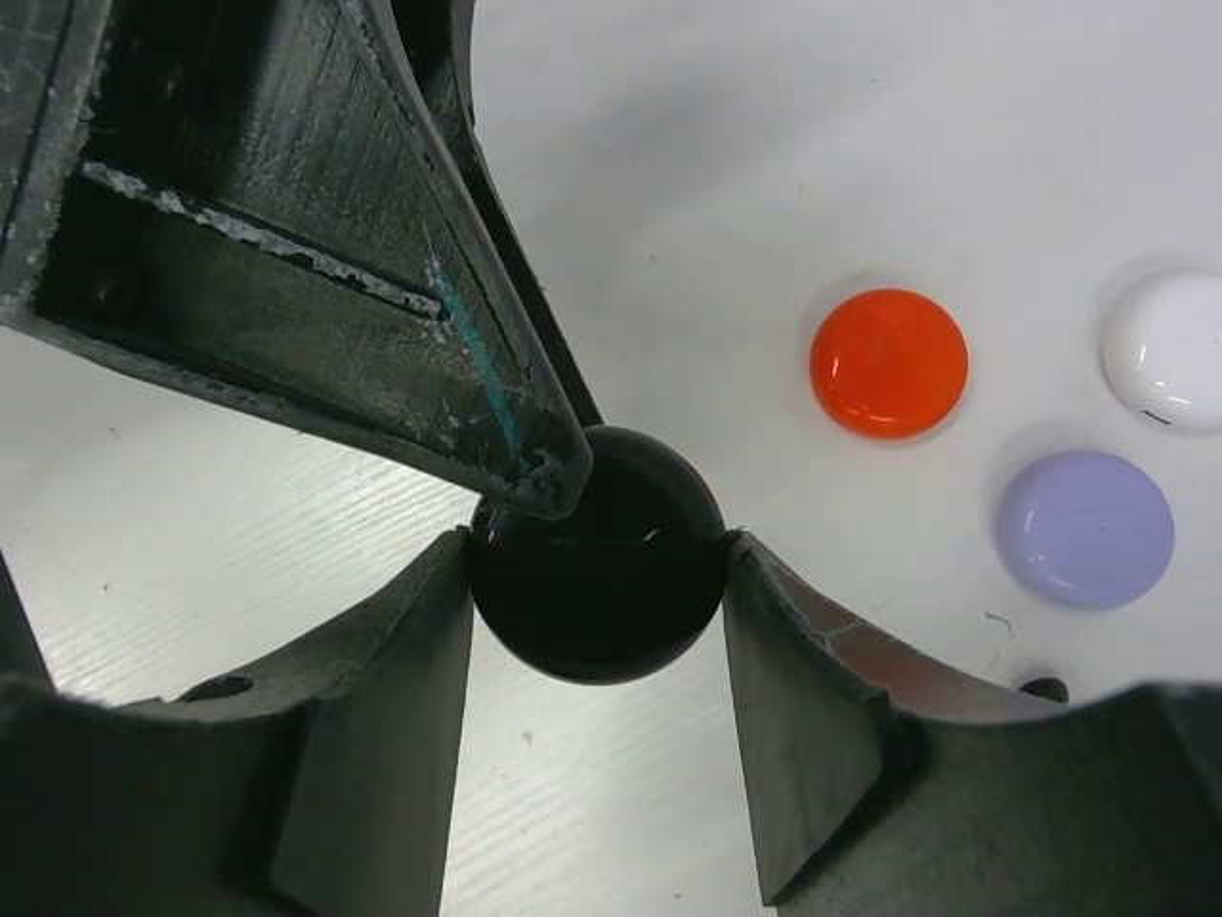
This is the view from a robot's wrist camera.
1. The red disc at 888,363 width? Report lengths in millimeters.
Approx. 48 mm.
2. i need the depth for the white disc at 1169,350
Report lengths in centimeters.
Approx. 22.4 cm.
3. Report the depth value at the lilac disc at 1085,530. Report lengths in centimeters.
Approx. 22.0 cm.
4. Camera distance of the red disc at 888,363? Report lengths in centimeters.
Approx. 23.3 cm.
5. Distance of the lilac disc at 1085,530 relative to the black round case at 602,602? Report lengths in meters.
Approx. 0.167 m.
